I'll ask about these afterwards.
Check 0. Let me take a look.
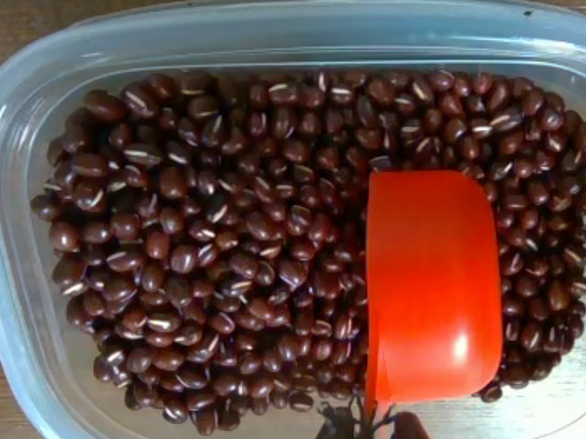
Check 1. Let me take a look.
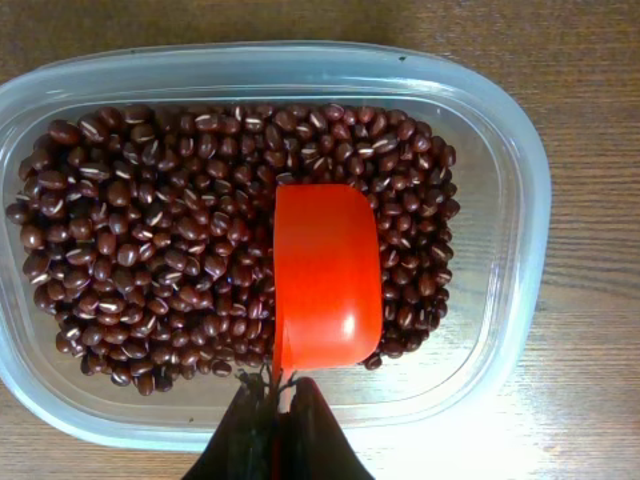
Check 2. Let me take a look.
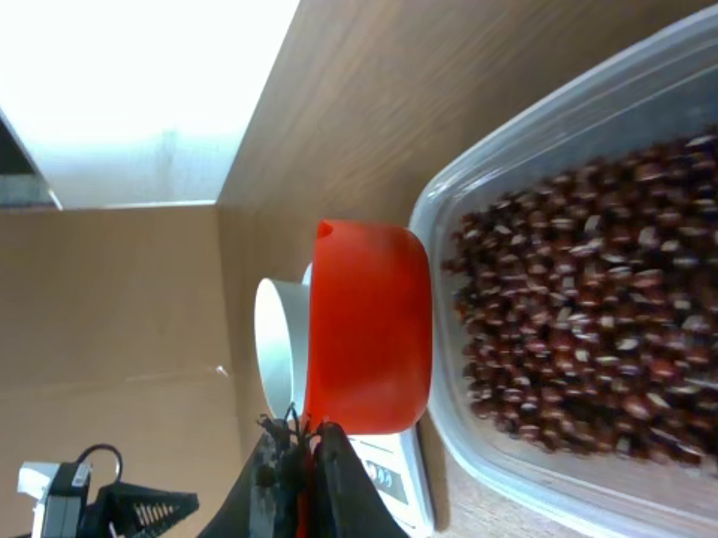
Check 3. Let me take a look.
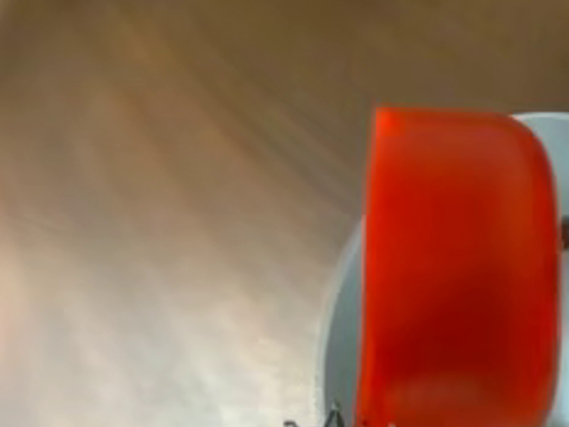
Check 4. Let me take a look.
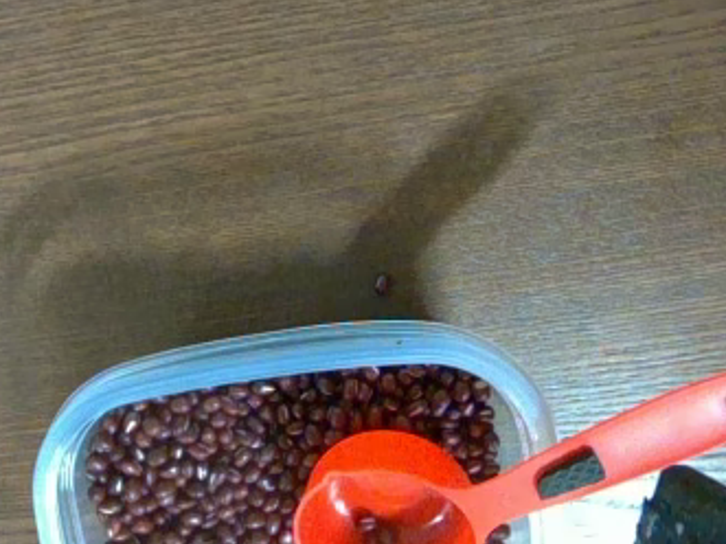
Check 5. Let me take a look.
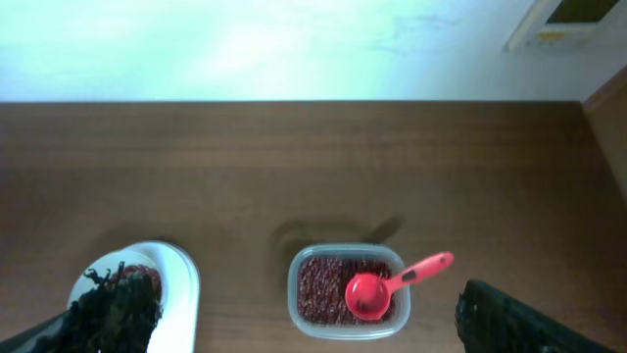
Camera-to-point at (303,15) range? 48.9 centimetres
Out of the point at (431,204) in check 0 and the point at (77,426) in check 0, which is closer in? The point at (431,204) in check 0
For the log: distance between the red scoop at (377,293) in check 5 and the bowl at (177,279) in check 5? 28.6 centimetres
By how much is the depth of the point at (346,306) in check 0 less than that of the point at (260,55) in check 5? 42.3 centimetres
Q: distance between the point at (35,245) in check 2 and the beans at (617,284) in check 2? 120.6 centimetres
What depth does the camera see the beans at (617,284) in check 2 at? 15.8 centimetres
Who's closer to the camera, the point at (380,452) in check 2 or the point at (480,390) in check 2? The point at (480,390) in check 2
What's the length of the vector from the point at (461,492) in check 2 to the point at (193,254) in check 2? 99.7 centimetres
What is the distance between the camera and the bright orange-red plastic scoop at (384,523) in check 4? 25.5 centimetres
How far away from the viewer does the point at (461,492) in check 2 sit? 32.0 centimetres
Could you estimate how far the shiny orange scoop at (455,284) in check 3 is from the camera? 12.6 centimetres
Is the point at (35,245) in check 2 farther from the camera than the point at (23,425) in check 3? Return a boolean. True
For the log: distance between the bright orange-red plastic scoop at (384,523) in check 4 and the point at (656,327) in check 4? 13.0 centimetres
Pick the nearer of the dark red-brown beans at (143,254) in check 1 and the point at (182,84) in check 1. The point at (182,84) in check 1
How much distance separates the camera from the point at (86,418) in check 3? 49.7 centimetres
